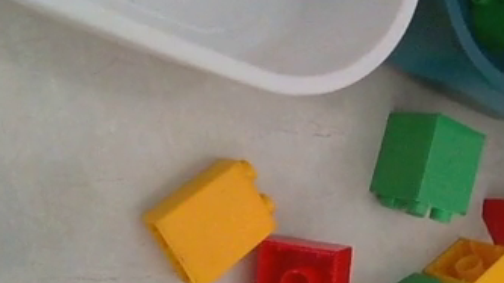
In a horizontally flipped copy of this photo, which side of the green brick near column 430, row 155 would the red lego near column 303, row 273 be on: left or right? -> right
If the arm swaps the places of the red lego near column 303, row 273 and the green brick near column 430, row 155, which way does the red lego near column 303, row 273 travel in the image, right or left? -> right
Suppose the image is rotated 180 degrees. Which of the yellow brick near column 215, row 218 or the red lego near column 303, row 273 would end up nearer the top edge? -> the red lego
